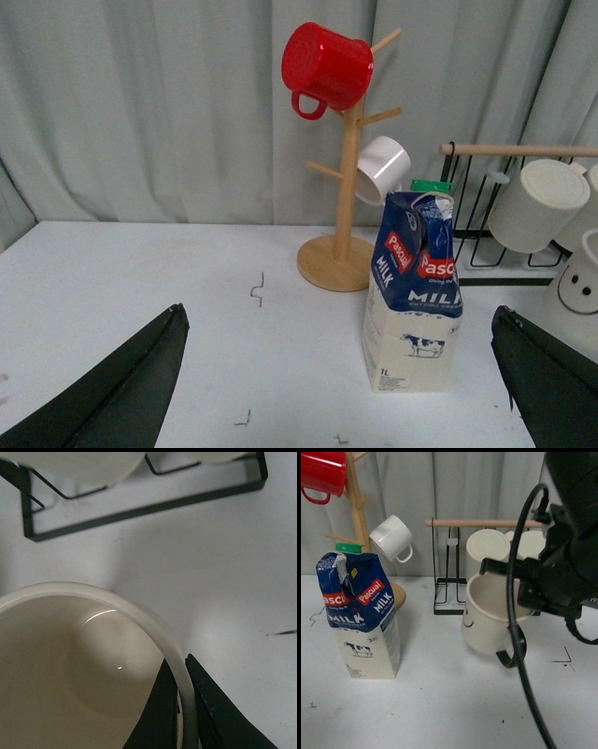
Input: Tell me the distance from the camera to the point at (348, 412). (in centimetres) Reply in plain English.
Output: The point at (348, 412) lies at roughly 34.4 centimetres from the camera.
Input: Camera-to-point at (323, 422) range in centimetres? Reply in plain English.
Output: The point at (323, 422) sits 33.5 centimetres from the camera.
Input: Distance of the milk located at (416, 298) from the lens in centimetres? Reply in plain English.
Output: In this image, the depth of the milk located at (416, 298) is roughly 29.9 centimetres.
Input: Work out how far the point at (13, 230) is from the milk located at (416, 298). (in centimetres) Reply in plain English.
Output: The straight-line distance between the point at (13, 230) and the milk located at (416, 298) is 60.6 centimetres.
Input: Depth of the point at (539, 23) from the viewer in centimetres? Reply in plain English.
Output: Along the camera's viewing axis, the point at (539, 23) is 44.4 centimetres out.
